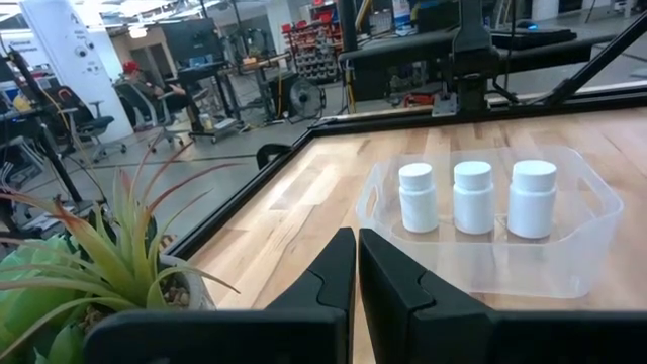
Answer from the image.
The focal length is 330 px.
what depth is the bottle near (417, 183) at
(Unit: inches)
14 inches
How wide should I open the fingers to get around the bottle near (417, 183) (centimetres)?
4 centimetres
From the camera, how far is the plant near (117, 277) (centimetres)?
14 centimetres
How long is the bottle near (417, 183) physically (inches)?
3 inches
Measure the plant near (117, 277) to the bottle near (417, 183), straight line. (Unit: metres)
0.28 metres
